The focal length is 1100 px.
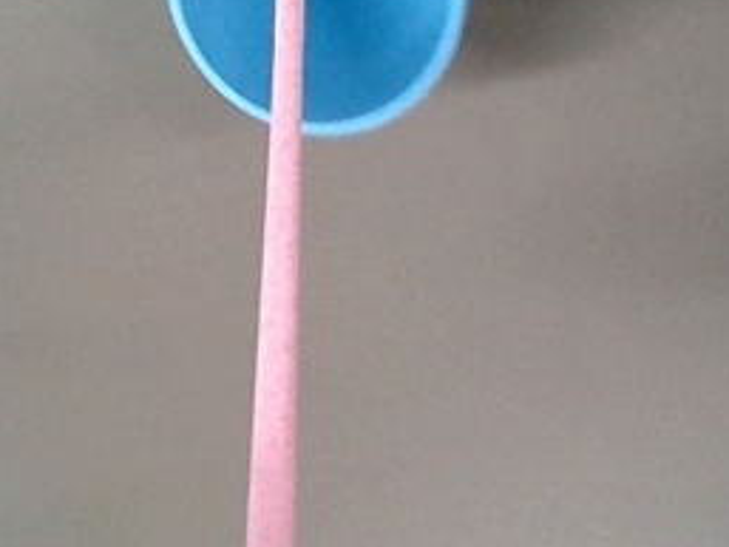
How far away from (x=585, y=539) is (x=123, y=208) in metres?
0.240

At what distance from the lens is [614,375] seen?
430mm

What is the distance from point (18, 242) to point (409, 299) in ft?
0.550

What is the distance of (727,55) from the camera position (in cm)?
36.2

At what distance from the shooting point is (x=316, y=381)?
0.462 metres

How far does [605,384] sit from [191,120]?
190mm

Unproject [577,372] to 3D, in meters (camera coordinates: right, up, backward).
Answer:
(0.083, -0.039, -0.432)

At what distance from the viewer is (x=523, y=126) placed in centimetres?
38.9

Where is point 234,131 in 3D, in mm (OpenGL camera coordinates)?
(-49, 53, -414)

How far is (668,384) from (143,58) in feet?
0.771

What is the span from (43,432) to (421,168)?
0.756 feet

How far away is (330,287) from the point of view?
1.437ft

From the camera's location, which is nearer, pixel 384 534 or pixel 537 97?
pixel 537 97

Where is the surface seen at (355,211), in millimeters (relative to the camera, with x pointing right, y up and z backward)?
(-3, 24, -419)

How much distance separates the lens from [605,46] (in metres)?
0.370

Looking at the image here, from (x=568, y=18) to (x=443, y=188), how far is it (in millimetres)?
77

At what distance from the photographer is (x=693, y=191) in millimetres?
387

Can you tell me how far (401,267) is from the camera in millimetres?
427

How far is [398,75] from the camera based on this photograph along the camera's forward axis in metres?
0.289
